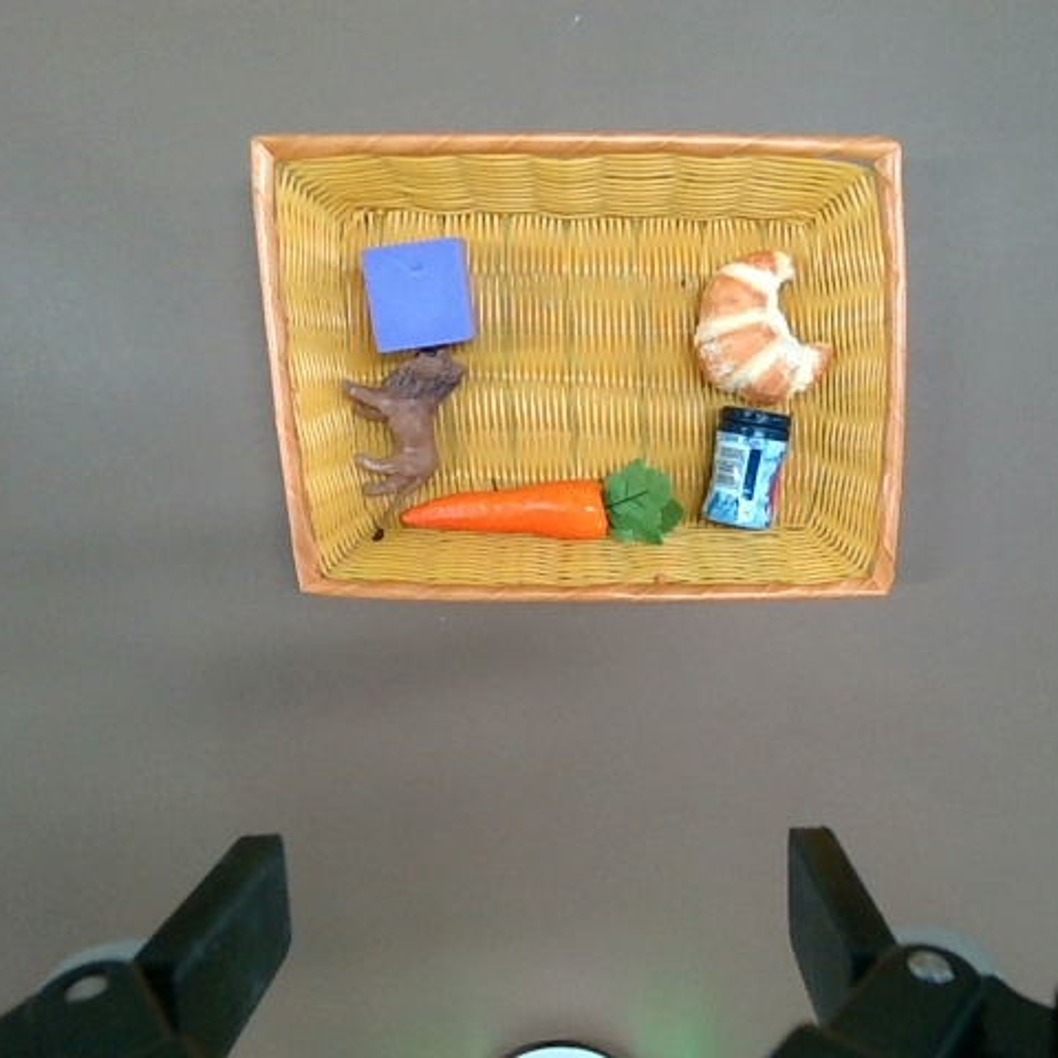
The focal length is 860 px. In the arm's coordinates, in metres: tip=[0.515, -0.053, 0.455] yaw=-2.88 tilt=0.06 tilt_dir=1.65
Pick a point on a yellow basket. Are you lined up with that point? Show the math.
Yellow basket: pixel (281, 355)
Where the gripper would land: (582, 511)
Error right in the picture ≈ -0.184 m
Error up in the picture ≈ 0.104 m
Picture right, in the arm's axes = (cos(yaw), sin(yaw)) = (cos(-2.88), sin(-2.88)) = (-0.966, -0.259)
Picture up, in the arm's axes = (-sin(yaw), cos(yaw)) = (0.259, -0.966)
Move = error right * picture right + error up * picture up = -0.184 * (-0.966, -0.259) + 0.104 * (0.259, -0.966) = (0.205, -0.053) m
New position = tip + move = (0.515, -0.053) + (0.205, -0.053) = (0.720, -0.106) m
Length of the move = sqrt(0.205^2 + (-0.053)^2) = 0.212 m
Lined up (within 0.02 m)? 0.212 >= 0.02, so no
